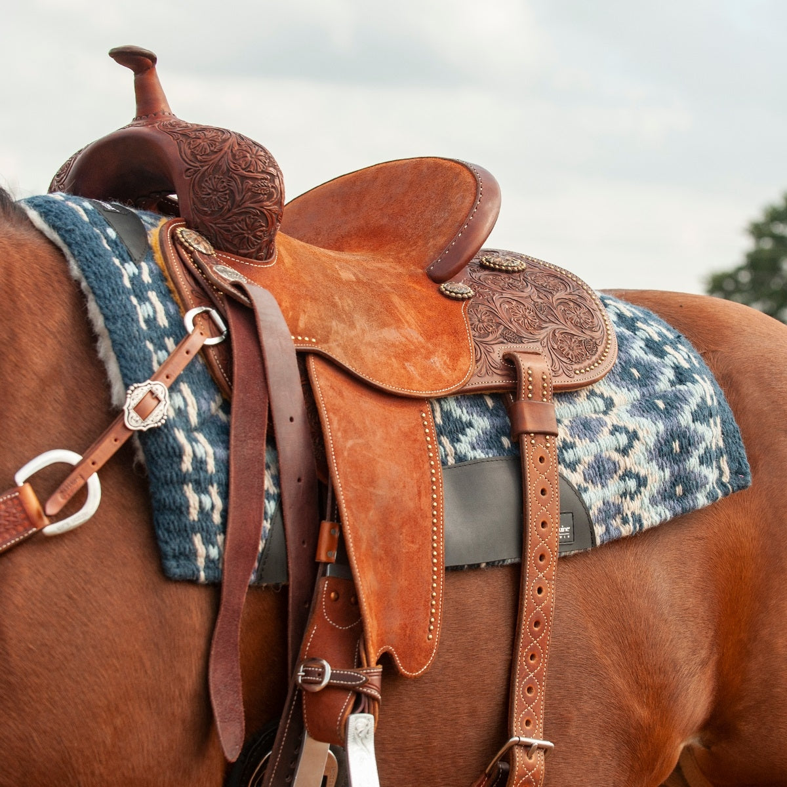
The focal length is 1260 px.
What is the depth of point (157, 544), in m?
1.242
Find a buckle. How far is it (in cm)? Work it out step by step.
Position in the image: (519, 742)
Opposite edges: (486, 766), (547, 740)
Size in the image = √((547 − 486)² + (766 − 740)²) = 66 px
True size ≈ 7.6 cm
Depth = focal length × true size ÷ size in the image = 1260 × 7.6 ÷ 66 = 145.1 cm
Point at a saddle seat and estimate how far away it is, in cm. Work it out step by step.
Position in the image: (378, 271)
Opposite edges: (182, 296), (496, 214)
Size in the image = √((496 − 182)² + (296 − 214)²) = 325 px
True size ≈ 39.8 cm
Depth = focal length × true size ÷ size in the image = 1260 × 39.8 ÷ 325 = 154.3 cm
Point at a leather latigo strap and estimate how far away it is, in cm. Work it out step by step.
Position in the image: (252, 512)
Opposite edges: (233, 760), (276, 303)
Size in the image = √((276 − 233)² + (760 − 303)²) = 459 px
True size ≈ 47.6 cm
Depth = focal length × true size ÷ size in the image = 1260 × 47.6 ÷ 459 = 130.7 cm
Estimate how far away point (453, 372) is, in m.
1.460
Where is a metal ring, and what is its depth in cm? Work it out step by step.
Position in the image: (90, 488)
Opposite edges: (40, 454), (85, 522)
Size in the image = √((85 − 40)² + (522 − 454)²) = 82 px
True size ≈ 7.7 cm
Depth = focal length × true size ÷ size in the image = 1260 × 7.7 ÷ 82 = 118.3 cm
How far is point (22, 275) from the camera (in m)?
1.256
